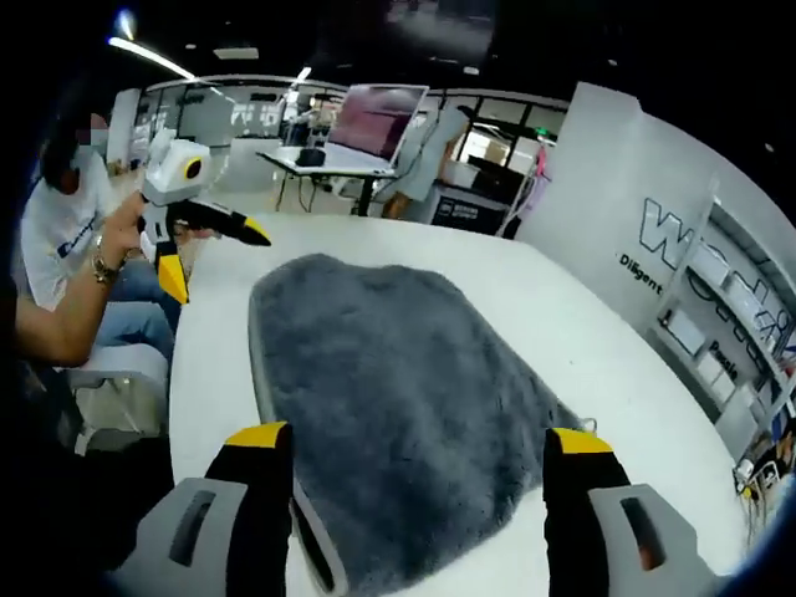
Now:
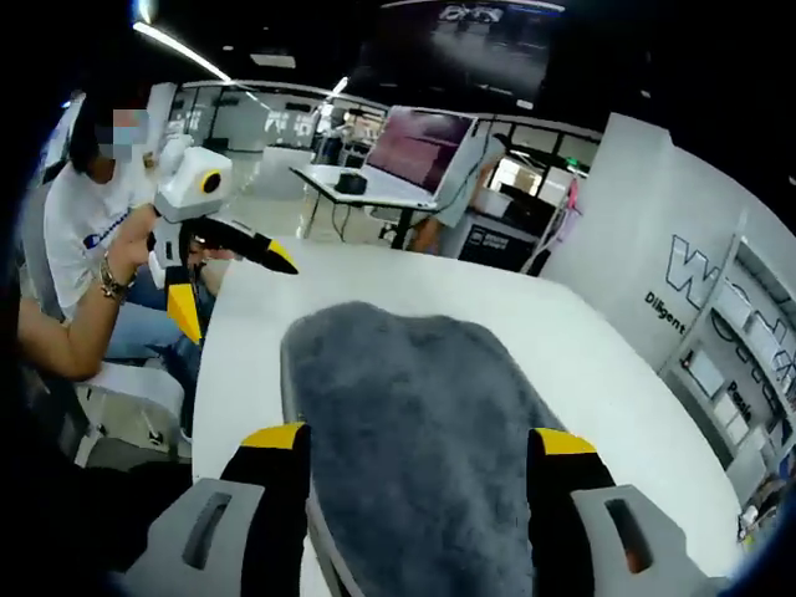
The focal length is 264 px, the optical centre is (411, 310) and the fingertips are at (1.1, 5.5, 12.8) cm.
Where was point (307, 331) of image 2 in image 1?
[271, 280]
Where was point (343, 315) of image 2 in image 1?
[303, 265]
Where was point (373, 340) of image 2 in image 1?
[330, 285]
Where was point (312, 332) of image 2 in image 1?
[275, 280]
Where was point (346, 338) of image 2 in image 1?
[304, 283]
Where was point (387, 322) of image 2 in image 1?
[344, 271]
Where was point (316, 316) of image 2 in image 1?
[279, 268]
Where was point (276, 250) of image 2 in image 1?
[251, 226]
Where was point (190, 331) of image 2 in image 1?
[180, 295]
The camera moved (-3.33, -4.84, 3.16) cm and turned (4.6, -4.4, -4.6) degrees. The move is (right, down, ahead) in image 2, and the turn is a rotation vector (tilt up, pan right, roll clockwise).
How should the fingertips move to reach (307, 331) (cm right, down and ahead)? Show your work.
In image 1: (271, 280)
Lens distortion: too large to triangulate
Depth ≈ 29.2 cm
Right of the camera ≈ -12.2 cm
Down from the camera ≈ 2.5 cm
From the fingertips = (right, down, depth) - fingertips = (-12.2, 2.5, 29.2) - (1.1, 5.5, 12.8) = (-13.3, -3.0, 16.4) cm
Between the fingers? no
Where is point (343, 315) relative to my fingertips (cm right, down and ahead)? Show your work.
In image 1: (303, 265)
Lens distortion: too large to triangulate
Depth ≈ 32.9 cm
Right of the camera = (x - centre x) · depth / focal length = (343 - 411) · 32.9 / 264 = -8.5 cm
Down from the camera = (y - centre y) · depth / focal length = (315 - 310) · 32.9 / 264 = 0.6 cm
From the fingertips = (right, down, depth) - fingertips = (-8.5, 0.6, 32.9) - (1.1, 5.5, 12.8) = (-9.6, -4.9, 20.1) cm
Between the fingers? no
